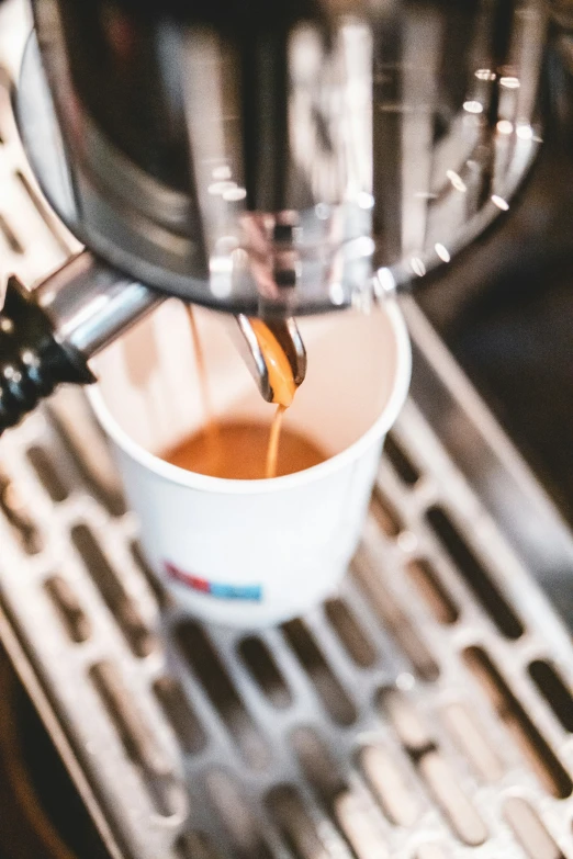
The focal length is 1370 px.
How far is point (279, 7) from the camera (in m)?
0.216
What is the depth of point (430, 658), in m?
0.336
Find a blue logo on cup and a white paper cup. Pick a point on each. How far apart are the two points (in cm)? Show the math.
Blue logo on cup: at (214, 586), depth: about 32.3 cm
White paper cup: at (263, 516), depth: about 29.7 cm
Gap across the image: about 2.2 cm
Depth gap = 32.3 - 29.7 = 2.6 cm
Distance = sqrt(gap across the image^2 + depth gap^2) = sqrt(2.2^2 + 2.6^2) = 3.4 cm
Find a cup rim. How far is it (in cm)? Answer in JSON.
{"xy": [283, 479], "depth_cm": 29.0}
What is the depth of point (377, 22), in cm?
21.9
